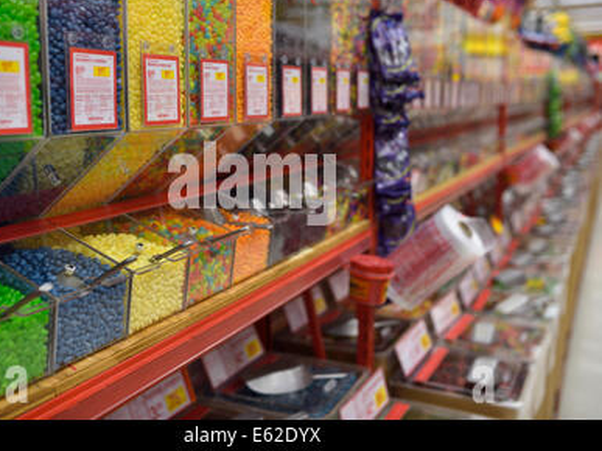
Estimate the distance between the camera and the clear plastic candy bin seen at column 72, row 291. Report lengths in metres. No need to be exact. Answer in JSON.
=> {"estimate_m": 1.6}
